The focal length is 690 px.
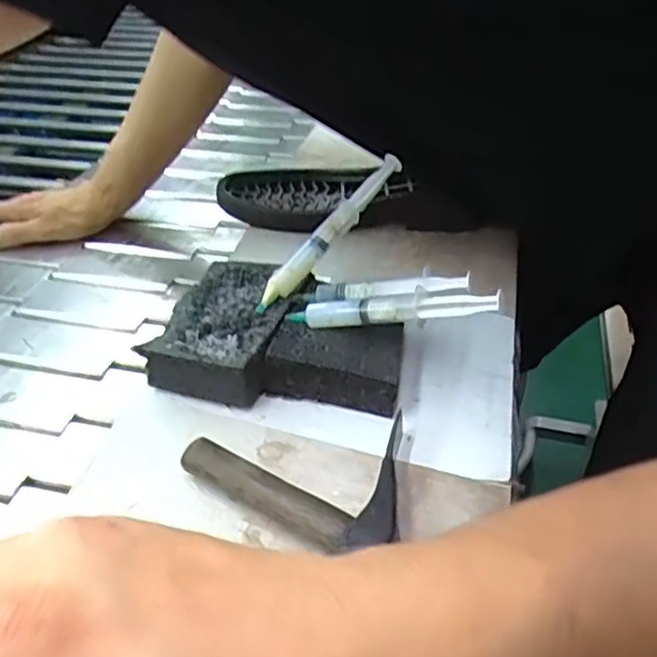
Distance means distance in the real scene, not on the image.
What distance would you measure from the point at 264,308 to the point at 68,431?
0.577ft

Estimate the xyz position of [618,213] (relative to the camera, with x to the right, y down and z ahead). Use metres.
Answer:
(0.234, -0.093, 0.554)

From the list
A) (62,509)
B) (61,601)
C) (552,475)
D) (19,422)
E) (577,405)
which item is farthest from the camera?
(577,405)

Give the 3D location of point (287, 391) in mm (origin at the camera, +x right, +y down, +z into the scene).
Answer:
(-27, 42, 454)

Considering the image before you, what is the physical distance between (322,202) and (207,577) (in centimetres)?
55.0

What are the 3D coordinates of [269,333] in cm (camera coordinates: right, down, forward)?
(-3.9, 0.3, 46.0)

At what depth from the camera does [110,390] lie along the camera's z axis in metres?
0.544

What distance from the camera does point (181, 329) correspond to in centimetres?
46.6

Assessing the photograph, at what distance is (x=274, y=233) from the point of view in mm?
639

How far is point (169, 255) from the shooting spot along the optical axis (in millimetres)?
729

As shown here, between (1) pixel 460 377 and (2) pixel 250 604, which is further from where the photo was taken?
(1) pixel 460 377

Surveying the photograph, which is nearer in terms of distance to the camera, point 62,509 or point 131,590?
point 131,590

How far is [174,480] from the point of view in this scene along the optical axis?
42.1cm

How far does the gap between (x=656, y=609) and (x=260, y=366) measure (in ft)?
0.944

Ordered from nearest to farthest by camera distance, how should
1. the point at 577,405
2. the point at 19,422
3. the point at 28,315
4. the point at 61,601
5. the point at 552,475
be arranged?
1. the point at 61,601
2. the point at 19,422
3. the point at 28,315
4. the point at 552,475
5. the point at 577,405

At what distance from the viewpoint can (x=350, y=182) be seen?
688 millimetres

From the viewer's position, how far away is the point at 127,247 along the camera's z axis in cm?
73.4

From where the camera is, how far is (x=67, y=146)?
0.965 metres

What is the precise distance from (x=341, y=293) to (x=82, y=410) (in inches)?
8.80

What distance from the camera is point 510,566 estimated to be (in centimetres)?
18.0

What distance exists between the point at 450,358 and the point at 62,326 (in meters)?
0.353

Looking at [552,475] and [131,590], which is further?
[552,475]

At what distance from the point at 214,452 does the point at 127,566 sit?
25.1cm
